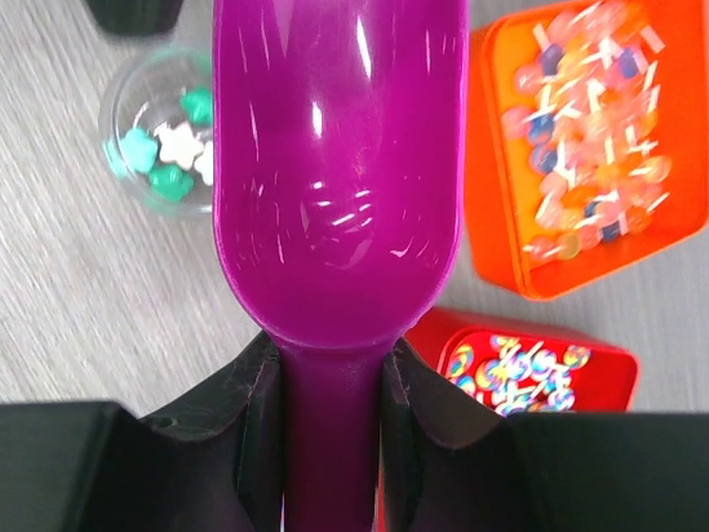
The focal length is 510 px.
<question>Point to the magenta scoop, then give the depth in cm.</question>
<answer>(337, 160), 13.6 cm</answer>
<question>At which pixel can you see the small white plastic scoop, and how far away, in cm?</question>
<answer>No small white plastic scoop visible</answer>
